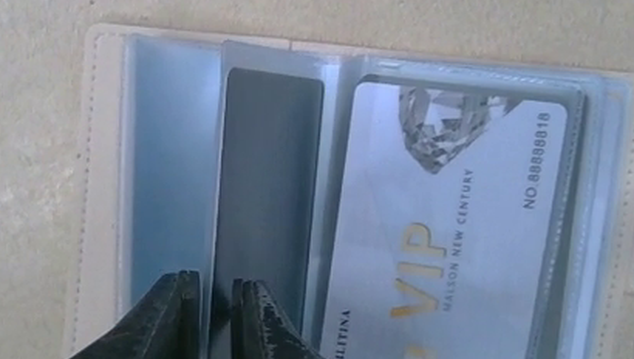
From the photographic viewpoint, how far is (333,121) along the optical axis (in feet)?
0.614

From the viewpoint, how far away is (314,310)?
7.50 inches

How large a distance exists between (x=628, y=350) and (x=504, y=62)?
93 millimetres

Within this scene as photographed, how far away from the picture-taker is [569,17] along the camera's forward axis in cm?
19.5

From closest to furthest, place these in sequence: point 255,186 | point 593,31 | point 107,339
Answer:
1. point 107,339
2. point 255,186
3. point 593,31

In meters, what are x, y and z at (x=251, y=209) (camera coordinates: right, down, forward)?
(-0.017, 0.008, 0.169)

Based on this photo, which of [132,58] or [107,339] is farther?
[132,58]

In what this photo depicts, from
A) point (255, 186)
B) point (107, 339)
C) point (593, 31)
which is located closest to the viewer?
point (107, 339)

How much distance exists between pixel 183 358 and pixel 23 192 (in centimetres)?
10.2

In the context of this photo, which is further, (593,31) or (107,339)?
(593,31)

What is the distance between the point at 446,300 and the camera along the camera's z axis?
0.601ft

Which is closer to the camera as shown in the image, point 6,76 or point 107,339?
point 107,339

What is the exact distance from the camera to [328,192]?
0.187 meters

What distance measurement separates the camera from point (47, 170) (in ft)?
0.635

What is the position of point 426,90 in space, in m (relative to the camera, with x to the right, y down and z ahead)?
(0.028, -0.023, 0.178)

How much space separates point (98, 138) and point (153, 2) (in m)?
0.043

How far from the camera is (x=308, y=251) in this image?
189 mm

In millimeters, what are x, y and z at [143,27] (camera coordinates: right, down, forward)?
(-51, -44, 190)

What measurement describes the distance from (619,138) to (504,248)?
0.042 m

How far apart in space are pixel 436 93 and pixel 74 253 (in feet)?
0.378

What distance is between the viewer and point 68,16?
0.189m

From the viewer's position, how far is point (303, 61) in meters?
0.192

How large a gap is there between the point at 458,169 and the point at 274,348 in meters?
0.096
